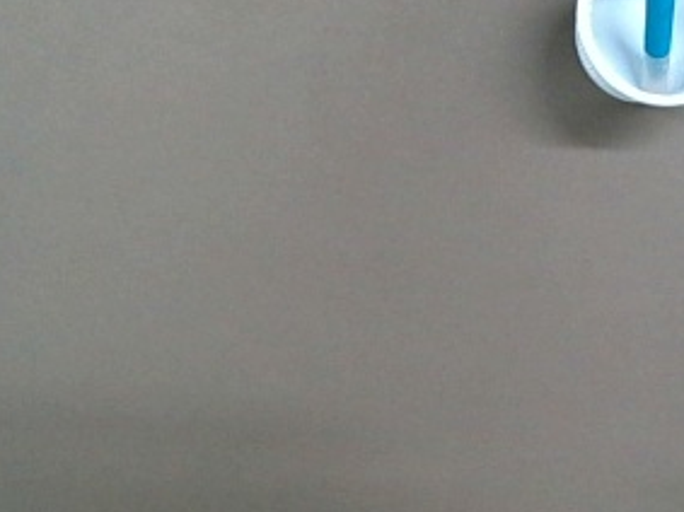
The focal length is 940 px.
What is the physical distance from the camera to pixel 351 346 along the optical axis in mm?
593

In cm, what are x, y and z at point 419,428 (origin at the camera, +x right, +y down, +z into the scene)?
(5.0, 11.1, 59.3)

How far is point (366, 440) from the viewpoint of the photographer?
1.967 feet

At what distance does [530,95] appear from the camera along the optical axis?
553 mm

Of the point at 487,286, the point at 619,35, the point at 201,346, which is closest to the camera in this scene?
the point at 619,35

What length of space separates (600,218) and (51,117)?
0.34 m

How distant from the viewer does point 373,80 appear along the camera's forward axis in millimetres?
568

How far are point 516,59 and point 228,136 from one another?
181 millimetres

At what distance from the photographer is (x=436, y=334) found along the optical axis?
58.2 cm

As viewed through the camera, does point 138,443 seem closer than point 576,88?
No

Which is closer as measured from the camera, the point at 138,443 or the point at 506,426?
the point at 506,426

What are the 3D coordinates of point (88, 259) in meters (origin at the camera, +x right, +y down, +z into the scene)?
(-0.159, 0.003, 0.614)

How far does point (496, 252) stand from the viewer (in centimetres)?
56.9

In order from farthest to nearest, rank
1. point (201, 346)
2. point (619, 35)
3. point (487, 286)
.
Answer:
point (201, 346)
point (487, 286)
point (619, 35)

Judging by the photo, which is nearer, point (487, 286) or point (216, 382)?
point (487, 286)

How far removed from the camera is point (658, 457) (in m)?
0.57

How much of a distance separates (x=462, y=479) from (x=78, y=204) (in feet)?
0.98

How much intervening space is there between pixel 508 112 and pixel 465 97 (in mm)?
27

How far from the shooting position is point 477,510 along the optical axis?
1.947 ft

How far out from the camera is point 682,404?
0.56 metres

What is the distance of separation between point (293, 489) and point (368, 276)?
0.15m

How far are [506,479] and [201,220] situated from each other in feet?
0.83

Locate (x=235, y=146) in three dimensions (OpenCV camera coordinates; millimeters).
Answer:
(-64, -67, 588)
